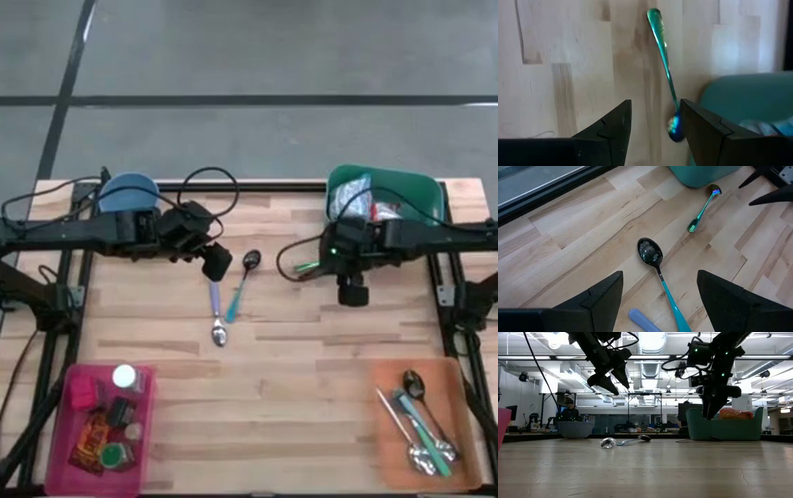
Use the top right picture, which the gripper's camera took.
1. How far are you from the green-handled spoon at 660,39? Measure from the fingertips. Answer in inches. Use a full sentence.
From the fingertips, the distance to the green-handled spoon at 660,39 comes to 3.9 inches.
